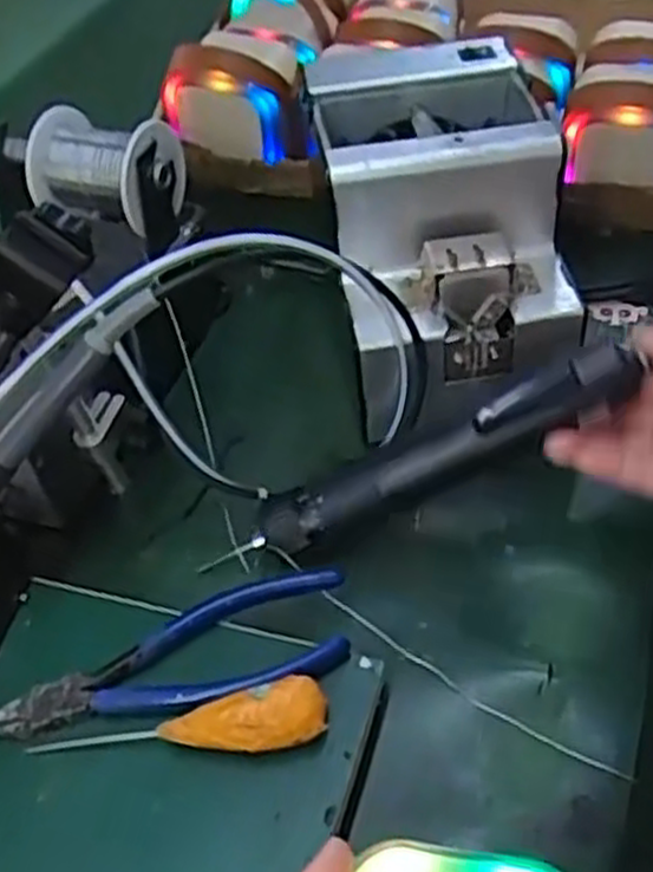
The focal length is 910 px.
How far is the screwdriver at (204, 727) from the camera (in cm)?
37.8
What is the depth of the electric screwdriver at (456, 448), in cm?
44.1
